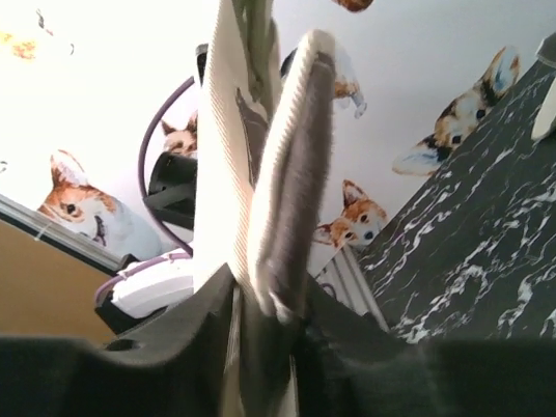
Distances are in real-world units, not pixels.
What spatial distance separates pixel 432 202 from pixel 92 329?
2.790 feet

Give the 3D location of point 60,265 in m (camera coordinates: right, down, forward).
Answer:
(-0.499, 0.130, 0.916)

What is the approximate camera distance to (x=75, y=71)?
67.1cm

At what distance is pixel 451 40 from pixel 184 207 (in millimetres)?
599

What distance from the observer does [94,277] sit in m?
0.94

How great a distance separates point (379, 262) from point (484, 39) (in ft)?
1.43

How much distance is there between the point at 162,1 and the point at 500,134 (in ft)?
1.89

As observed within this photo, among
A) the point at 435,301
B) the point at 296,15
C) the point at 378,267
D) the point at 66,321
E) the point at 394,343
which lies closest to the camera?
the point at 394,343

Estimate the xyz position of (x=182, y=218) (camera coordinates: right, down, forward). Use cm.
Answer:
(-9.1, 0.9, 38.4)

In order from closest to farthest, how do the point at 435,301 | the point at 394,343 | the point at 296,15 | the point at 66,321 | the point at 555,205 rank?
the point at 394,343 < the point at 555,205 < the point at 435,301 < the point at 296,15 < the point at 66,321

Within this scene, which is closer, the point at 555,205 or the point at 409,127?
the point at 555,205

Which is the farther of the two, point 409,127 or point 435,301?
point 409,127

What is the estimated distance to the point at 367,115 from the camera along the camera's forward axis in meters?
0.76

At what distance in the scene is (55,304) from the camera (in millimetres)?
964

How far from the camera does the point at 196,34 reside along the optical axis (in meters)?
0.66

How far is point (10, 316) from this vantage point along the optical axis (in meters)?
0.97

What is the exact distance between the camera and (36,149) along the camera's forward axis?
2.353ft

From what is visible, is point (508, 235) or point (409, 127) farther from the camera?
point (409, 127)

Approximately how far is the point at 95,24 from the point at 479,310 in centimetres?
70.1

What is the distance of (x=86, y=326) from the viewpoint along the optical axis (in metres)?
1.00

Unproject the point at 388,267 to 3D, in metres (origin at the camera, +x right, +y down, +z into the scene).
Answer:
(0.191, 0.102, 0.706)

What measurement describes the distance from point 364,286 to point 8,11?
2.420ft

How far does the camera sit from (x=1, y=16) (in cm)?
62.9
